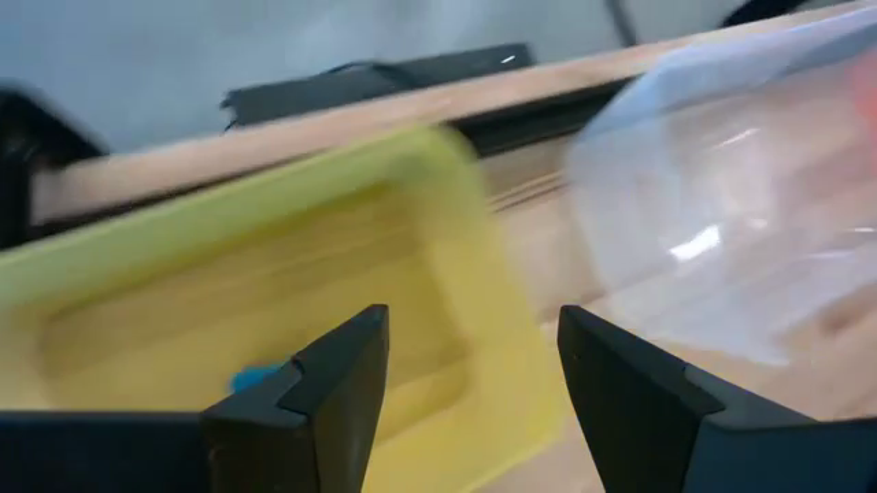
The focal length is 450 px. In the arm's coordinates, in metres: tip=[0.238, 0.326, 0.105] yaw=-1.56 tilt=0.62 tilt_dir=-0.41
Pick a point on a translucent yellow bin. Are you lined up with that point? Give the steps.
Translucent yellow bin: pixel (171, 296)
Spot straight below the gripper: (399, 337)
Gap right in the picture ≈ -0.100 m
Gap up in the picture ≈ 0.017 m
Picture right, in the arm's axes = (cos(yaw), sin(yaw)) = (cos(-1.56), sin(-1.56)) = (0.011, -1.000)
Picture up, in the arm's axes = (-sin(yaw), cos(yaw)) = (1.000, 0.011)
Move = gap right × picture right + gap up × picture up = -0.100 × (0.011, -1.000) + 0.017 × (1.000, 0.011) = (0.016, 0.100) m
New position = tip + move = (0.238, 0.326) + (0.016, 0.100) = (0.254, 0.426) m
Distance to move = √(0.016² + 0.100²) = 0.101 m
Lined up (within 0.02 m)? 0.101 ≥ 0.02, so no
